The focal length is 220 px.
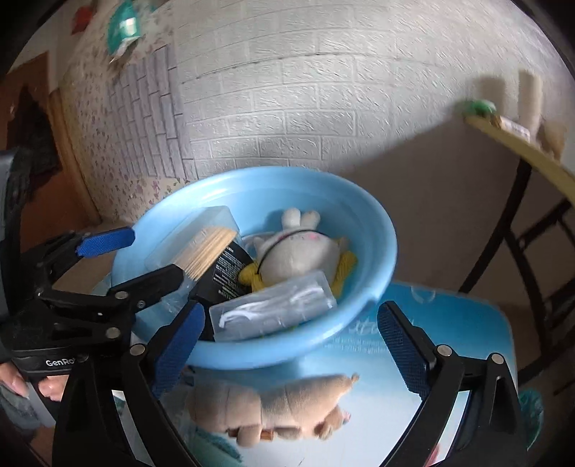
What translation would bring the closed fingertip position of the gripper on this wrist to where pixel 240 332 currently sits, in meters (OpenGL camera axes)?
(-0.029, -0.015, 0.013)

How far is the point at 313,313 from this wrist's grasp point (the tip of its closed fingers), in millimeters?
17

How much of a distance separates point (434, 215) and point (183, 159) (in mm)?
914

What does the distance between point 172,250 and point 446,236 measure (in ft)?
2.321

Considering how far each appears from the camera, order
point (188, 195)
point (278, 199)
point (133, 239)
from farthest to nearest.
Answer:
point (278, 199) > point (188, 195) > point (133, 239)

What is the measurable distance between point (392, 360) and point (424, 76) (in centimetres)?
57.2

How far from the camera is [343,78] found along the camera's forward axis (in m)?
0.418

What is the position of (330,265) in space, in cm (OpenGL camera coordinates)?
(3.6, -2.0, -18.6)

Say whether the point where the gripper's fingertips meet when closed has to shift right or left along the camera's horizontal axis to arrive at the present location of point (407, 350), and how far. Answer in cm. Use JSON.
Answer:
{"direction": "right", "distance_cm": 4.8}

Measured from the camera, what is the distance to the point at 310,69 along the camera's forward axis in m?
0.428

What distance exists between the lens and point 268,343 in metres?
0.097

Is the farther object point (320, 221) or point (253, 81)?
point (253, 81)

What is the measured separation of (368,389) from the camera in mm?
147

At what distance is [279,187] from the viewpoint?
0.915 ft

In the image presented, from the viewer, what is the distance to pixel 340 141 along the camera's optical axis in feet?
1.749

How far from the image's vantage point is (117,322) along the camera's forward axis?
7.3cm

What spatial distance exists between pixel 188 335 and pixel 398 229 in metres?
0.667

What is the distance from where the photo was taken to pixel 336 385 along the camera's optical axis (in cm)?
11.8

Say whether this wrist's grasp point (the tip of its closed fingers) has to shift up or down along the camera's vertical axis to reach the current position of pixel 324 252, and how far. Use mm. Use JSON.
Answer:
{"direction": "up", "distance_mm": 28}

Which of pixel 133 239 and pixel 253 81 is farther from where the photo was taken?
pixel 253 81

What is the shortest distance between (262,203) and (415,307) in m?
0.229

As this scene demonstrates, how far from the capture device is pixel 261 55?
43.4 centimetres

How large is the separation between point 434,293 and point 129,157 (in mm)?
1321

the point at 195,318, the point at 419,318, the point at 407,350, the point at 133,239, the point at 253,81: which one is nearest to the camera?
the point at 407,350

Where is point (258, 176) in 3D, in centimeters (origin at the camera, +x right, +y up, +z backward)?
(-4.0, 8.7, -27.8)

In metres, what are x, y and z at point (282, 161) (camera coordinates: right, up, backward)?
(-0.020, 0.246, -0.635)

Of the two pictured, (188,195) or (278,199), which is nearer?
(188,195)
